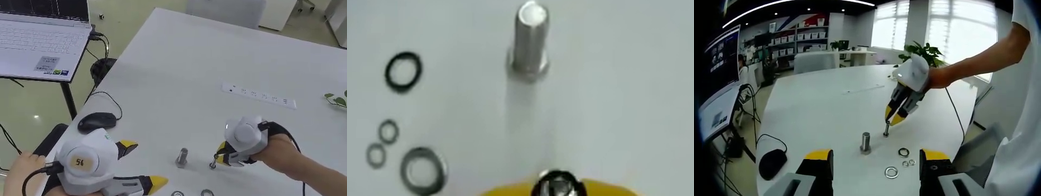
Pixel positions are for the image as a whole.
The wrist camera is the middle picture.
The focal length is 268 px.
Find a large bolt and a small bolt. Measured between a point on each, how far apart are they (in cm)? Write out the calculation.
Large bolt: at (529, 35), depth ≈ 15.3 cm
Small bolt: at (558, 190), depth ≈ 12.3 cm
Difference in the image plane ≈ 8.0 cm
Depth difference = 15.3 - 12.3 = 3.0 cm
Straight-line distance = √(difference in the image plane² + depth difference²) = √(8.0² + 3.0²) = 8.5 cm
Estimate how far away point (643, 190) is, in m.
0.174
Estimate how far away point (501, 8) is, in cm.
22.7
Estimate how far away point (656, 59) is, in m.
0.222
